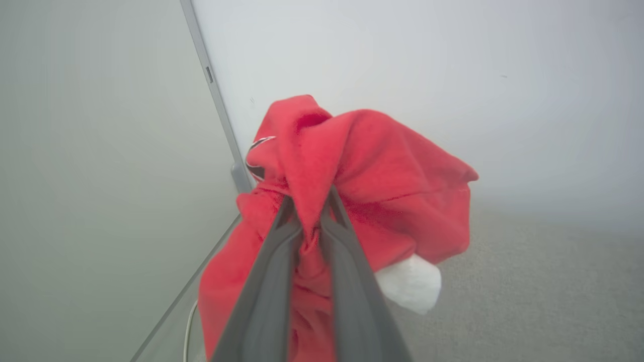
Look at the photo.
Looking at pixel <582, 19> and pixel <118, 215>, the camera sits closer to pixel <582, 19>.
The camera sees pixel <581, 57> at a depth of 32.3 cm.
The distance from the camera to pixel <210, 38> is 59.7 cm.
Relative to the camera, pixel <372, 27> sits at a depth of 42.8 cm.
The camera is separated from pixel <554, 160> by 41.2 cm.
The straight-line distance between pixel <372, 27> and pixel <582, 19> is 29.6 cm.
